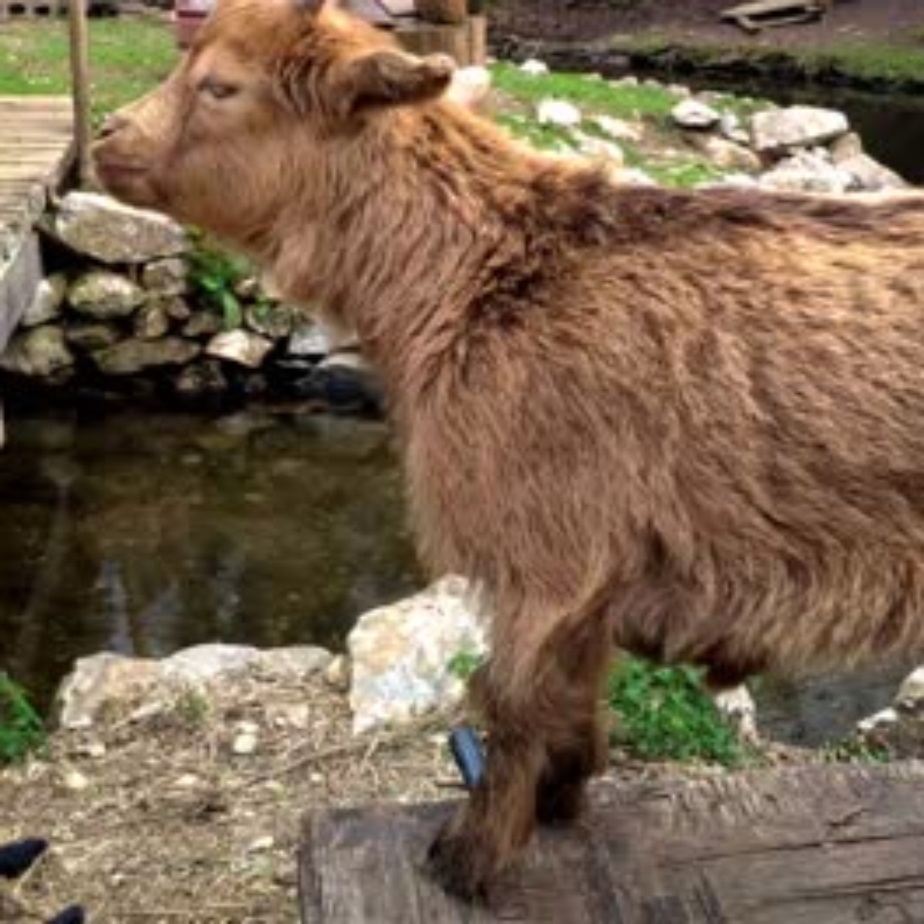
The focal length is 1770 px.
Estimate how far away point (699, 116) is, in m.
12.125
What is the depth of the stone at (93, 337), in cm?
919.5
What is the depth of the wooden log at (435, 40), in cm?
934.4
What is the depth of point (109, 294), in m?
9.109
